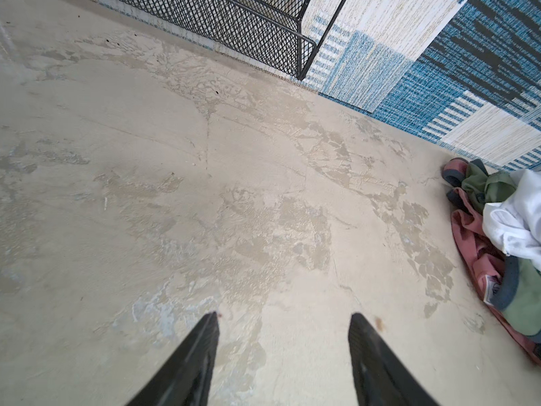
**If the white label at (x=493, y=285) were dragged vertically to the bottom of the photo, would the bottom-left quarter contain it?**
no

**If I push the cloth at (x=481, y=257) from its right side, will it move toward the centre or away from the centre of the photo?**
toward the centre

